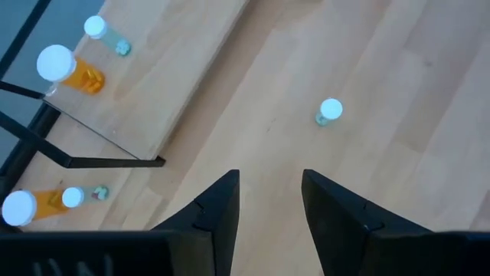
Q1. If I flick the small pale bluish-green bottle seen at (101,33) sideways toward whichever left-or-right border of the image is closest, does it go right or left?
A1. Left.

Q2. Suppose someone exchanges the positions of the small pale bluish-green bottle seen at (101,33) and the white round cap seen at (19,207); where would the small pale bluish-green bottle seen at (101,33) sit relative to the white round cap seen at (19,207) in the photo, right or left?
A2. Left.

